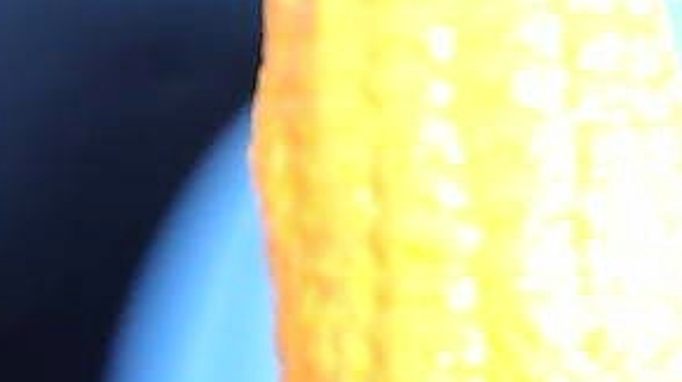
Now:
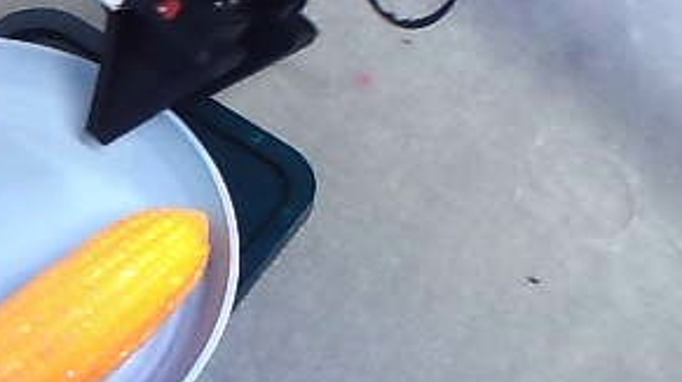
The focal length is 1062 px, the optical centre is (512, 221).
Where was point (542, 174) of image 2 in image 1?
out of view
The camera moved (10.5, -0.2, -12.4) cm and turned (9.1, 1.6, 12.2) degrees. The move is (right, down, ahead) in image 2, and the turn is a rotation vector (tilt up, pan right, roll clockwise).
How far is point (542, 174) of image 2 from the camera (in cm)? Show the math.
Same point in image 1: out of view, so can't triangulate
Depth by eye: about 54.4 cm
